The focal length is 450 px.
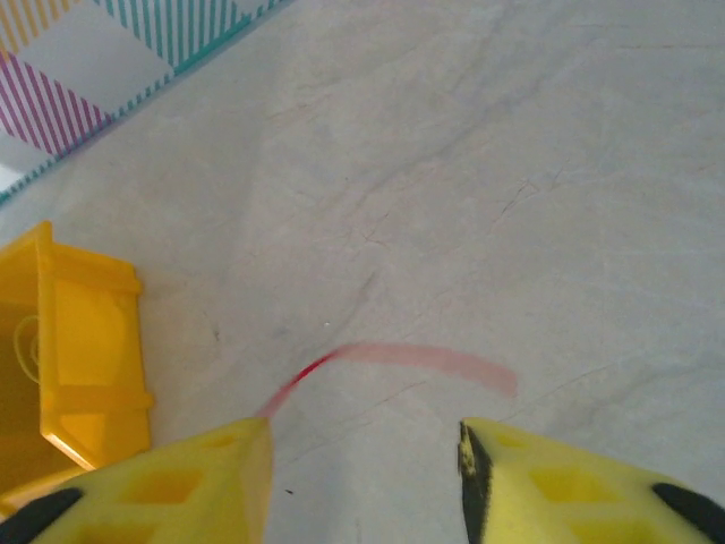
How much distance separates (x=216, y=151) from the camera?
0.355 m

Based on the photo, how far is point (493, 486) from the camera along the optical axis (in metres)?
0.070

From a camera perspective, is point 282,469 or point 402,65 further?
point 402,65

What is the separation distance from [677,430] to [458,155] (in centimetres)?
17.7

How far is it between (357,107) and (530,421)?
22.4cm

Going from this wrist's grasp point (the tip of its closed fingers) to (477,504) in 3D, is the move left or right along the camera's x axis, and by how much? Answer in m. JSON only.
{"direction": "right", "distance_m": 0.020}

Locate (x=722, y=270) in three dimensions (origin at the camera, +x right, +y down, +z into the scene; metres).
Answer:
(0.165, -0.001, 0.200)

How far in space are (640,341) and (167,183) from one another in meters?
0.352

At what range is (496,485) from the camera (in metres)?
0.069

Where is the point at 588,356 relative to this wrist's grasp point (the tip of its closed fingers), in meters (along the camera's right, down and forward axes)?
(0.110, 0.005, 0.121)

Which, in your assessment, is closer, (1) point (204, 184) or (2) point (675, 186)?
(2) point (675, 186)

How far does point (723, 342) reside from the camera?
0.194 meters

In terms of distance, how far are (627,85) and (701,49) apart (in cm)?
3.5

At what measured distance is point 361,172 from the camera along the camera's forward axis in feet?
0.959

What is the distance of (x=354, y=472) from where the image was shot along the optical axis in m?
0.249

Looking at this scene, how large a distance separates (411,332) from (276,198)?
0.139 m

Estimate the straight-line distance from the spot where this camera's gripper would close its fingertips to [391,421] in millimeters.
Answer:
162

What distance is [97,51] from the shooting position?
38.6cm

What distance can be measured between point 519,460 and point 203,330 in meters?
0.282

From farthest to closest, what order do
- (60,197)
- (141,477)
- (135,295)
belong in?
(60,197) > (135,295) > (141,477)

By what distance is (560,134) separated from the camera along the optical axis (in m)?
0.244

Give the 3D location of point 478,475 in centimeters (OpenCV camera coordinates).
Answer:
(2.1, 3.6, 7.8)

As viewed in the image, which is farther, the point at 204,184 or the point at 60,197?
the point at 60,197

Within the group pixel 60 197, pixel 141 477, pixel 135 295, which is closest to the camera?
pixel 141 477

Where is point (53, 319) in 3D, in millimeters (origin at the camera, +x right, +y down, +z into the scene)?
(-189, 28, 274)

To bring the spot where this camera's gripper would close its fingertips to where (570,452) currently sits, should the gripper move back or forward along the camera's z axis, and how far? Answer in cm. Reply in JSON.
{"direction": "back", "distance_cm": 1.9}

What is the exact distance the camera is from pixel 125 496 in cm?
6.4
